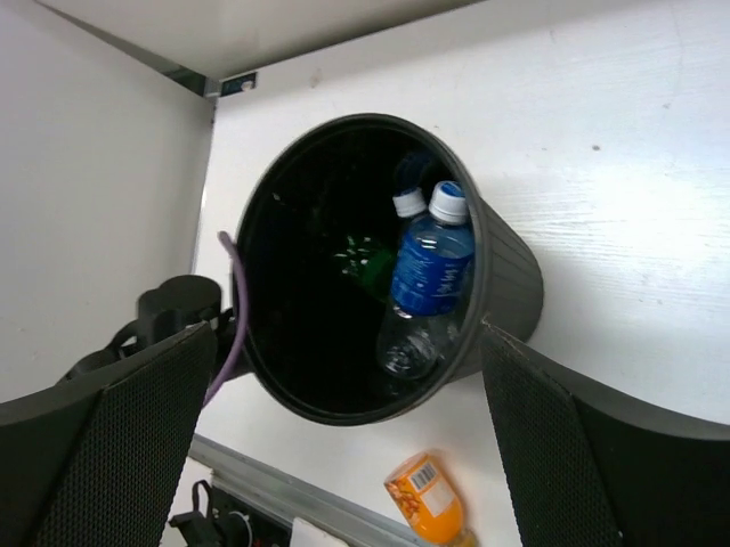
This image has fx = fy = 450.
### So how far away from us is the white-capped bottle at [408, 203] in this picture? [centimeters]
The white-capped bottle at [408, 203] sits about 44.3 cm away.

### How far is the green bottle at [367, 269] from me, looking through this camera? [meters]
Estimated at 0.464 m.

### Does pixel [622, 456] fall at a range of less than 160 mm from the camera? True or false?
true

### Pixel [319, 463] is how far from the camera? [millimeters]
The depth is 663 mm.

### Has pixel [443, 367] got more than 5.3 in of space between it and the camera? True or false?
true

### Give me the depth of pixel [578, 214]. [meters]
Pixel [578, 214] sits about 0.494 m away.

